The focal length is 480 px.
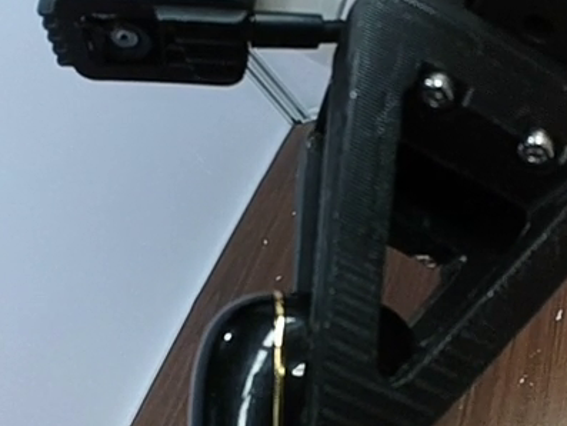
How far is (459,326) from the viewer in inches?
2.83

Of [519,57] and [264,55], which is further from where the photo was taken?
[264,55]

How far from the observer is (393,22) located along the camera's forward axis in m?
0.07

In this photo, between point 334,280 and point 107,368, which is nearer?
point 334,280

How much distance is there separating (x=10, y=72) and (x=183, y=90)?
29.0cm

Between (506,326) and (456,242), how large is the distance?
39 mm

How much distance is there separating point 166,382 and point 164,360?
0.140 ft

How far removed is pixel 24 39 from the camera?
592 millimetres

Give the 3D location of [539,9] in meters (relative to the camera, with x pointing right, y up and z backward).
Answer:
(0.045, 0.036, -0.071)

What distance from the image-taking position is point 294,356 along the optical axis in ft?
0.26

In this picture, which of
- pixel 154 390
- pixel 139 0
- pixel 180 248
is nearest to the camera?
pixel 139 0

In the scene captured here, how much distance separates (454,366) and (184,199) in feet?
2.34

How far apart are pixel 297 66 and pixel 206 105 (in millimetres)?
179

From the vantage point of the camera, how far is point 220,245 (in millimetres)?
796

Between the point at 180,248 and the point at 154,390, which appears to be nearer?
the point at 154,390

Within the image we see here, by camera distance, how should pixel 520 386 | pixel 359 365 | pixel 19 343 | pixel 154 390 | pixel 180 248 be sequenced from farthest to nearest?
pixel 180 248 > pixel 154 390 > pixel 19 343 > pixel 520 386 > pixel 359 365

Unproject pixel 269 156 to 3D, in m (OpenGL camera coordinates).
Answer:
(-0.027, 0.105, -0.891)

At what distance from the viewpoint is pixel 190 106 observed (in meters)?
0.78

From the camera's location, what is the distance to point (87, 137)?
653mm

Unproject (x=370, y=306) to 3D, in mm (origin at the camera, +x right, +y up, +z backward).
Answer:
(13, -14, -71)

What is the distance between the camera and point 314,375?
7.1 cm

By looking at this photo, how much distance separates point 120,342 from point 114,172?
9.76 inches

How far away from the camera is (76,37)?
10.6 cm
